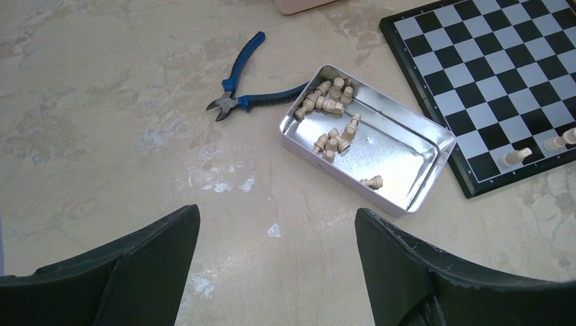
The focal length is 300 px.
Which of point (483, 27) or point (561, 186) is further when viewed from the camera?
point (483, 27)

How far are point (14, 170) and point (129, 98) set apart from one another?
0.597 ft

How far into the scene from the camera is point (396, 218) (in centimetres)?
37.5

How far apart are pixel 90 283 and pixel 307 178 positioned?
0.33 metres

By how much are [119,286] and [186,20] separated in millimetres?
483

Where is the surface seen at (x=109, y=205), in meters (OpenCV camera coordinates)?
(-0.238, 0.056, 0.393)

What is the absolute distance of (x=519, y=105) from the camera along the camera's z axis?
39.2cm

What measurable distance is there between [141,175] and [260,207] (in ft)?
0.56

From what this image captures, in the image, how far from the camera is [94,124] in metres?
0.43

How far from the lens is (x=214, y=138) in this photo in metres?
0.41

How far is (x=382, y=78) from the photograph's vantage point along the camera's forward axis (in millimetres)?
429

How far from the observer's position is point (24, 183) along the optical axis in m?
0.41

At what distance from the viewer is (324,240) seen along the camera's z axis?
37.1 cm

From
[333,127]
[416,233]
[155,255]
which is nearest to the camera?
[155,255]

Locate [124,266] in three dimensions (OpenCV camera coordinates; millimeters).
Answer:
(-45, 28, 81)

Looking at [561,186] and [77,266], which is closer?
[77,266]

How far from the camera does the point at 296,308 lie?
35.1 cm

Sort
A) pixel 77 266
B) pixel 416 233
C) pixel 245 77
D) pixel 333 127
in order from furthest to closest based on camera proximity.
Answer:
pixel 245 77 → pixel 333 127 → pixel 416 233 → pixel 77 266

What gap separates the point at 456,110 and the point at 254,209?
30.1 centimetres

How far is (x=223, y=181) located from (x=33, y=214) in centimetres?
25.7

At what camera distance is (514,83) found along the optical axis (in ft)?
1.31

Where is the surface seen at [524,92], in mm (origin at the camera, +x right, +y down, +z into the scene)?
(325, -97, 397)

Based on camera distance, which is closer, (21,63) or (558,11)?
(558,11)
